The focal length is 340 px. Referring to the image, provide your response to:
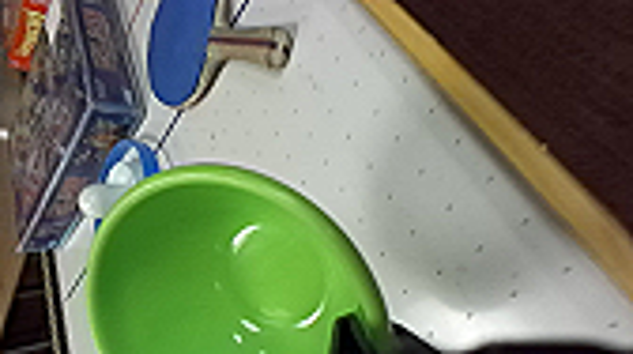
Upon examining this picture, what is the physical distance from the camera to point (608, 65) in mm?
757

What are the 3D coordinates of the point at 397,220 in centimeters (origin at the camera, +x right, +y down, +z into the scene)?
(5.0, 2.7, 21.0)

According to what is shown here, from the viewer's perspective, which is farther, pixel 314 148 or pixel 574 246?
pixel 314 148

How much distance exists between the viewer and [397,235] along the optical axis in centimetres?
21.0

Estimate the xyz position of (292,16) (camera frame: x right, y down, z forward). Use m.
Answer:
(-0.020, -0.132, 0.279)

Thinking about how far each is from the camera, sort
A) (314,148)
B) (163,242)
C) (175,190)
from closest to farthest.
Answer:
1. (175,190)
2. (163,242)
3. (314,148)

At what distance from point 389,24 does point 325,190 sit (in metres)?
0.12

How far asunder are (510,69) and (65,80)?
3.149 feet

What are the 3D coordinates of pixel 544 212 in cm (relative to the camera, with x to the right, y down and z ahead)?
(10.8, 1.7, 16.0)

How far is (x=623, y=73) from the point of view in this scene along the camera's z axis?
2.408 ft

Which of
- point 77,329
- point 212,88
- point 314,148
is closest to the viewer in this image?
point 314,148

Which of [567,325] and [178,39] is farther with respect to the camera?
[178,39]

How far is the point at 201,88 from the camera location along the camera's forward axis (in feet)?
1.15

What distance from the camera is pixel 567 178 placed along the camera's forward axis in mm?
143

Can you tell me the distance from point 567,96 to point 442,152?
2.697 ft

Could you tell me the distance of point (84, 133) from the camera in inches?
16.99

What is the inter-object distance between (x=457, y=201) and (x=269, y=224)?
0.10 m

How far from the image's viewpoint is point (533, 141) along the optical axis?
5.98 inches

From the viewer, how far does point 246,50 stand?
287 millimetres

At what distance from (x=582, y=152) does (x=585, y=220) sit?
2.700 ft

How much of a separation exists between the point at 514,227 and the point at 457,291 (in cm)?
4.6

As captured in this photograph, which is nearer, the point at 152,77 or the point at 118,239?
the point at 118,239

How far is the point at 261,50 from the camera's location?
10.79 inches
